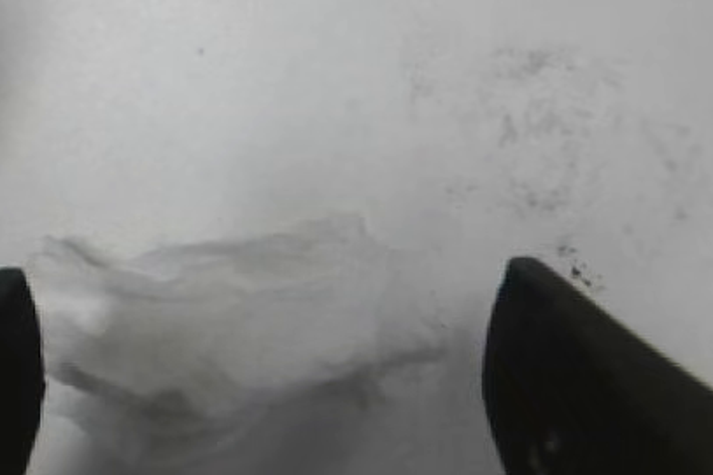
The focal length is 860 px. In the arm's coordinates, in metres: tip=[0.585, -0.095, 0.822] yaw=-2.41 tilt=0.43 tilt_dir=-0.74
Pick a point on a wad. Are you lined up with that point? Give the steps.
Wad: at (221, 330)
Spot straight below the gripper: (274, 292)
Offset right in the picture: about -0.010 m
Offset up in the picture: about -0.007 m
Picture right, in the arm's axes = (cos(yaw), sin(yaw)) = (cos(-2.41), sin(-2.41)) = (-0.744, -0.668)
Picture up, in the arm's axes = (-sin(yaw), cos(yaw)) = (0.668, -0.744)
Move = offset right * picture right + offset up * picture up = -0.010 * (-0.744, -0.668) + (-0.007) * (0.668, -0.744) = (0.003, 0.012) m
Goal = tip + move = (0.585, -0.095) + (0.003, 0.012) = (0.588, -0.083) m
Distance to move = sqrt(0.003^2 + 0.012^2) = 0.012 m
Lined up (within 0.02 m)? 0.012 < 0.02, so yes
